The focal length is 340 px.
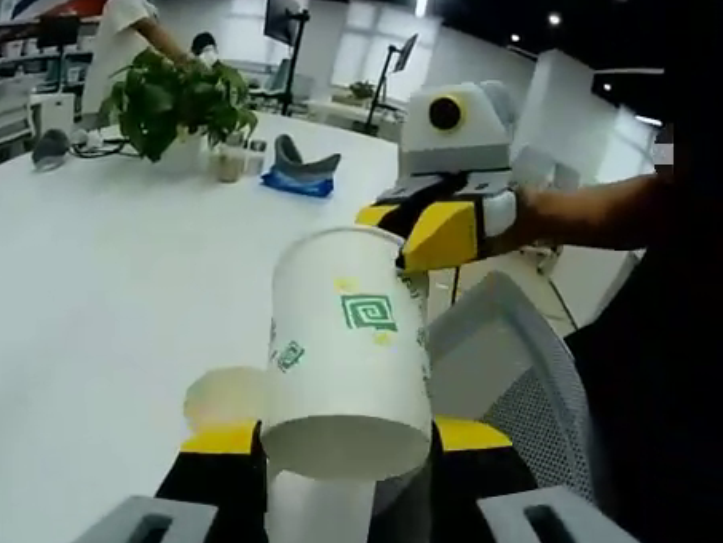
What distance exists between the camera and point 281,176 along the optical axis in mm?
779

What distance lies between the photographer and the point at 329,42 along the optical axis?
4.719m

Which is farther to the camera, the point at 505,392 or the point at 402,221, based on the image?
the point at 505,392

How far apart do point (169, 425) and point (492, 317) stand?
0.335m

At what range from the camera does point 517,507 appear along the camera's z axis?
53 mm

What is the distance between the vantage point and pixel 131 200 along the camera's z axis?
56.7 cm

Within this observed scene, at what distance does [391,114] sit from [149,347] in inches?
131.70

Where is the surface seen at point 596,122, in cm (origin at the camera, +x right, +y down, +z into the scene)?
(353.5, -216.3, 374.9)

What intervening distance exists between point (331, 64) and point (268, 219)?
541.6 cm

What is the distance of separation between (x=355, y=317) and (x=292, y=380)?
0.027m

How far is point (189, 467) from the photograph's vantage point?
70 millimetres

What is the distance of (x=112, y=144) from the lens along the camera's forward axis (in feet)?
2.647

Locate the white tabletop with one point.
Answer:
[15, 328]

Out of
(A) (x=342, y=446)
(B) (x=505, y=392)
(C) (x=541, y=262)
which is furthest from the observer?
(C) (x=541, y=262)

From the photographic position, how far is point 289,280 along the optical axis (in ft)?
0.398

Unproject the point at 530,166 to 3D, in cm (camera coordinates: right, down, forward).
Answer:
(171.1, -102.9, 296.6)

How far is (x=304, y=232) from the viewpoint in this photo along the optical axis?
0.635 meters

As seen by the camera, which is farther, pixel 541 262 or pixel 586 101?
pixel 586 101
